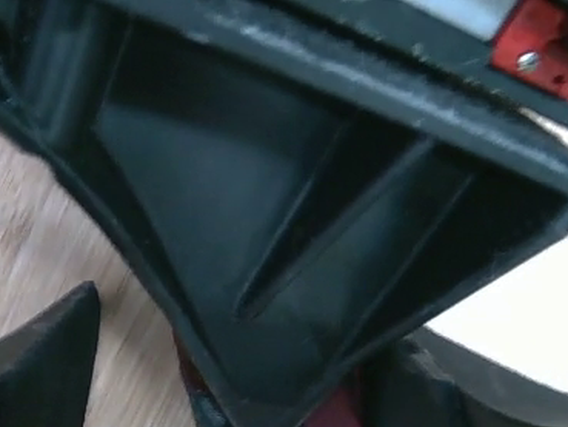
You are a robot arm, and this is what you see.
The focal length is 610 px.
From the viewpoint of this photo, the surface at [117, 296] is 5.9 inches away.
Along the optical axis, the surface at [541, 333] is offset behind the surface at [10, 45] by 3.8 inches.
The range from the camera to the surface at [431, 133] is 2.5 inches.
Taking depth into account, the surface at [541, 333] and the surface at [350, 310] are 3.1 inches apart.
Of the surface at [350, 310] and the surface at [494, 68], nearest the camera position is the surface at [494, 68].
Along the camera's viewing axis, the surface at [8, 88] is 2.4 inches out.
